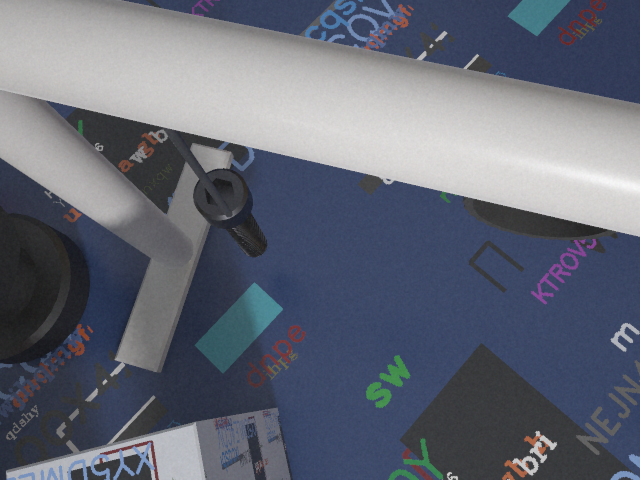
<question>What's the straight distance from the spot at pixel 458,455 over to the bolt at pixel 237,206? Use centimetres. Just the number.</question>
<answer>21.7</answer>
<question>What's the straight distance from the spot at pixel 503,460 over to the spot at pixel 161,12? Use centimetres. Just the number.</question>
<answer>32.3</answer>
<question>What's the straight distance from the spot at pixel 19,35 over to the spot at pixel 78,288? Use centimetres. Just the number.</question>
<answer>27.4</answer>
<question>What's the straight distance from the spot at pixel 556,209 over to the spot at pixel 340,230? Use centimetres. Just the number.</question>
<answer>27.5</answer>
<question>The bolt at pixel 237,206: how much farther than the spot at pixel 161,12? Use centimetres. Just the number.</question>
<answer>12.1</answer>
